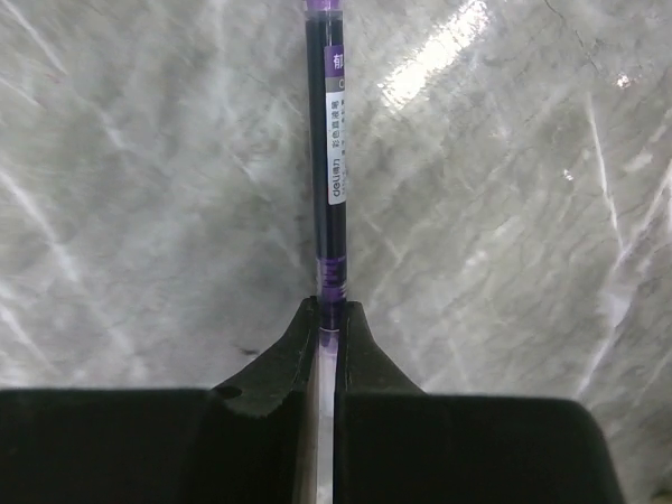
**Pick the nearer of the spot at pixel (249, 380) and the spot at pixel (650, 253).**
spot at pixel (249, 380)

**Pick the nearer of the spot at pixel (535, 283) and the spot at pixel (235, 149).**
spot at pixel (235, 149)

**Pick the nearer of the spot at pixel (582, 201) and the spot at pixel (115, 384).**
spot at pixel (582, 201)

